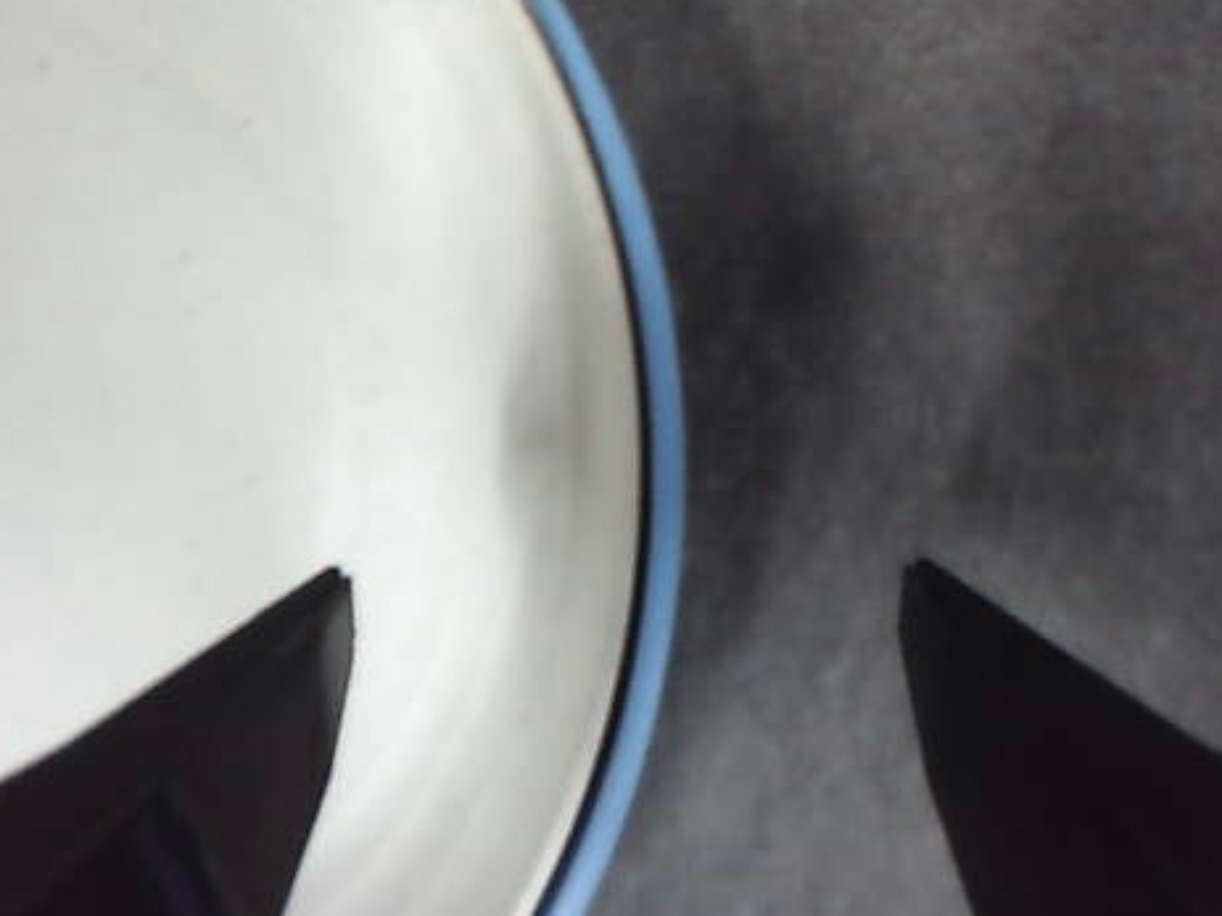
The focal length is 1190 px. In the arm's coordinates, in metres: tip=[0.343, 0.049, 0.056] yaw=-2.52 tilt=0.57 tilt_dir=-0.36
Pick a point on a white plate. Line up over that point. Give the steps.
White plate: at (193, 283)
Going straight down, the gripper lands at: (669, 588)
Error right in the picture ≈ -0.071 m
Error up in the picture ≈ 0.037 m
Picture right, in the arm's axes = (cos(yaw), sin(yaw)) = (cos(-2.52), sin(-2.52)) = (-0.813, -0.582)
Picture up, in the arm's axes = (-sin(yaw), cos(yaw)) = (0.582, -0.813)
Move = error right × picture right + error up × picture up = -0.071 × (-0.813, -0.582) + 0.037 × (0.582, -0.813) = (0.079, 0.011) m
Goal = tip + move = (0.343, 0.049) + (0.079, 0.011) = (0.422, 0.060) m
Length of the move = √(0.079² + 0.011²) = 0.080 m
Lined up already (within 0.02 m)? 0.080 ≥ 0.02, so no
